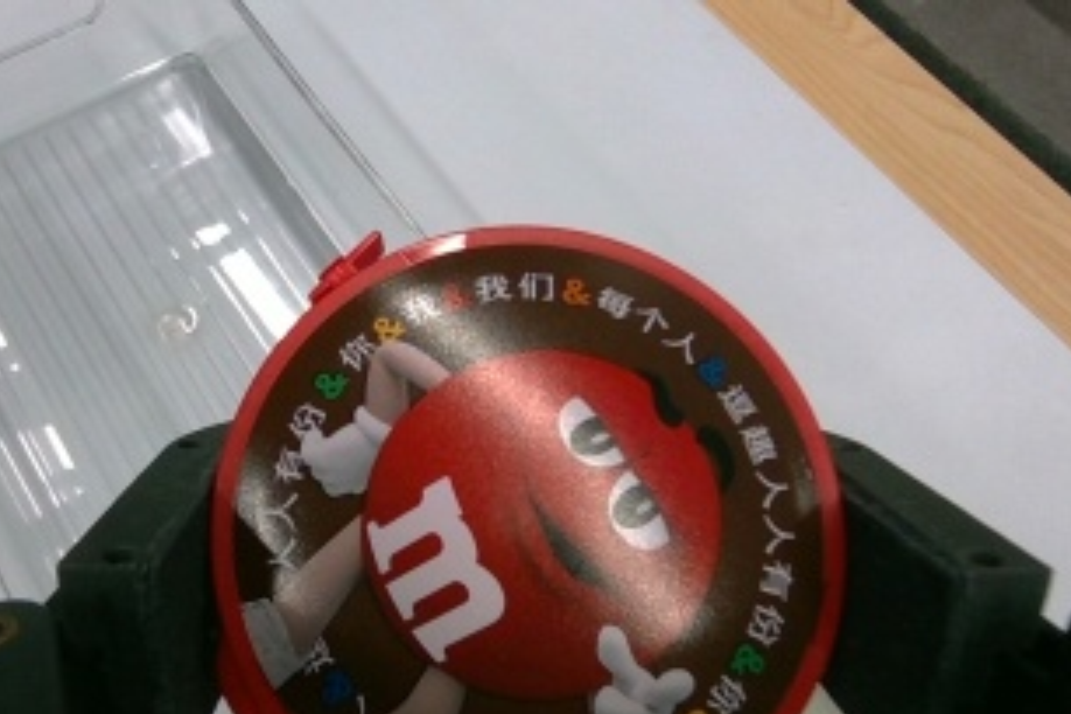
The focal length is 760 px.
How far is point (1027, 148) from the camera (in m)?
1.17
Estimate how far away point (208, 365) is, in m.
0.30
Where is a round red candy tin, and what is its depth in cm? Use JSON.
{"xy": [530, 516], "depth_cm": 6.9}
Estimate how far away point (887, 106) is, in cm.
39.6
